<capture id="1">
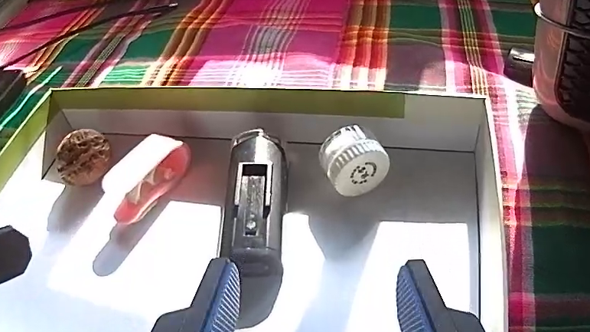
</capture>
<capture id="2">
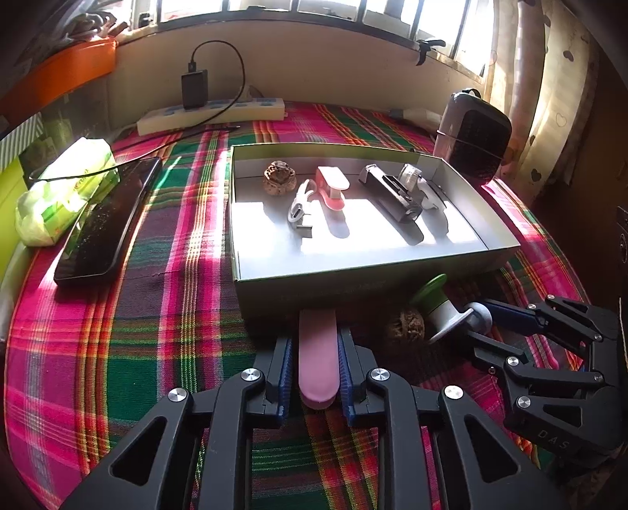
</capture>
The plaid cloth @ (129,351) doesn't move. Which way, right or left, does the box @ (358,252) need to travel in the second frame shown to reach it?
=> left
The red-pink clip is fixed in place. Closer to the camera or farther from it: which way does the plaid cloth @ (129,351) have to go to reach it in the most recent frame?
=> farther
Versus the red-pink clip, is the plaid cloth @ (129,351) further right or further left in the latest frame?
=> left
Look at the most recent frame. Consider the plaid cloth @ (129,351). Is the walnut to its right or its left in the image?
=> right
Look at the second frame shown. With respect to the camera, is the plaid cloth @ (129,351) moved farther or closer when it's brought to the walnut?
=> farther
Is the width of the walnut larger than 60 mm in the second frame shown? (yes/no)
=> no
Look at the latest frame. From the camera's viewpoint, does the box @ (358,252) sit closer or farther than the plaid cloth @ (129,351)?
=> farther
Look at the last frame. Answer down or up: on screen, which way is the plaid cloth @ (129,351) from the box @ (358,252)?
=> down
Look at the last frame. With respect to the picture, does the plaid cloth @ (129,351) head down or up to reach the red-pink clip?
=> up
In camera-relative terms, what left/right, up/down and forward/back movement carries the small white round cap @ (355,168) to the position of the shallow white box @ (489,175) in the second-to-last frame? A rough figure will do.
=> 54 mm to the right / 3 mm down / 16 mm back
